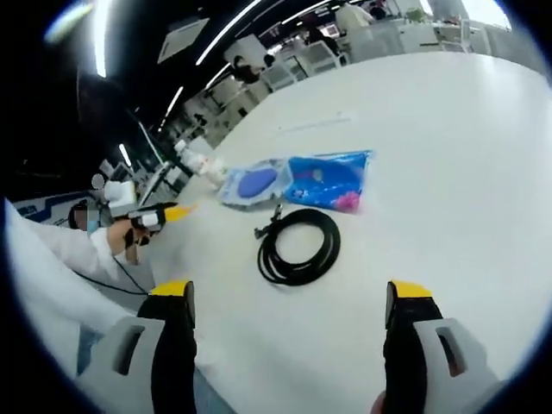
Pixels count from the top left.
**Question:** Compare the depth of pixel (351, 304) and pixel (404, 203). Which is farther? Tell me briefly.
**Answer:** Pixel (404, 203) lies farther out.

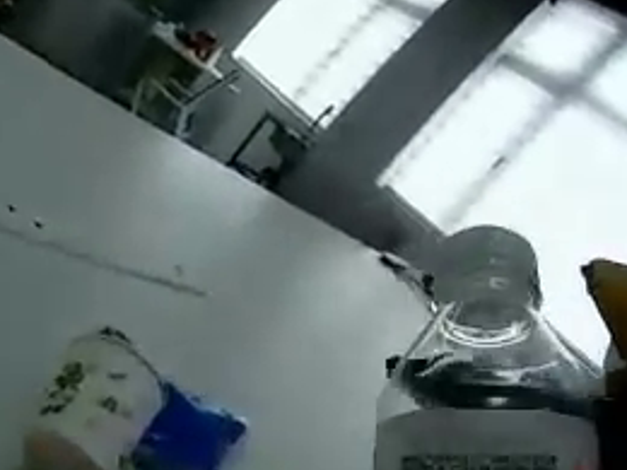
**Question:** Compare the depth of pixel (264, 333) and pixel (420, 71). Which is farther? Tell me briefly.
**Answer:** Pixel (420, 71) lies farther out.

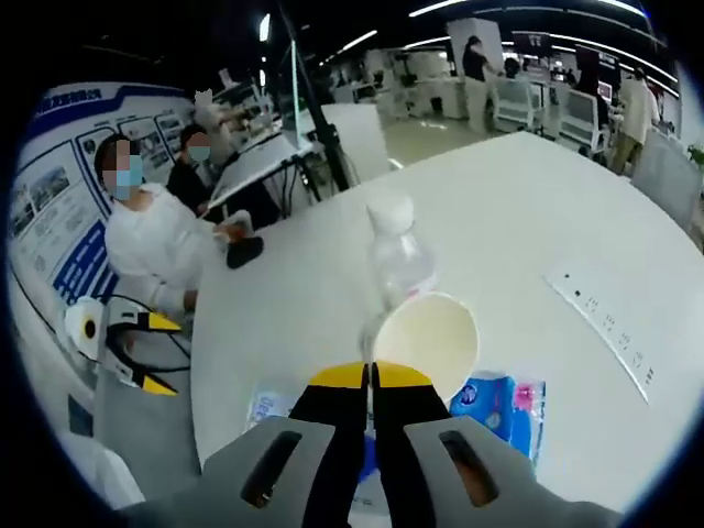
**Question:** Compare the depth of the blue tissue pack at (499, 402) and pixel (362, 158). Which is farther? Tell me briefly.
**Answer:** Pixel (362, 158) lies farther out.

